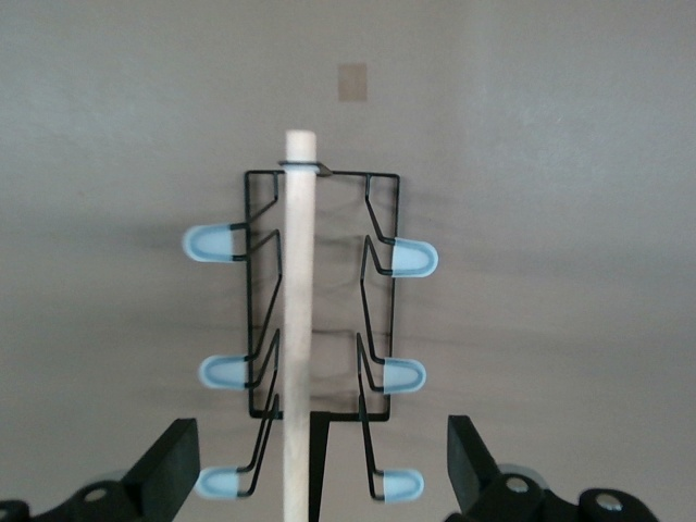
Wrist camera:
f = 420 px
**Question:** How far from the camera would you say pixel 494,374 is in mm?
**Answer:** 396

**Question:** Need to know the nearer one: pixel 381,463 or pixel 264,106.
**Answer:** pixel 264,106

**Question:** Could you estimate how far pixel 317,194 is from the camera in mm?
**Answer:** 364

